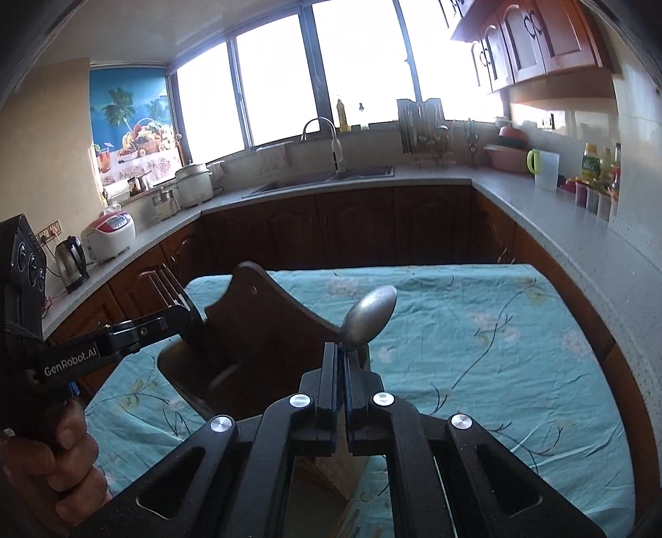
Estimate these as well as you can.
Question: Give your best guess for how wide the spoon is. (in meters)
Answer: 0.017 metres.

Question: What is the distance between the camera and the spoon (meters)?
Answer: 0.112 metres.

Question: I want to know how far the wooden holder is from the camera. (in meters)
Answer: 0.162 metres.

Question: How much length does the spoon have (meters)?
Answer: 0.037 metres.

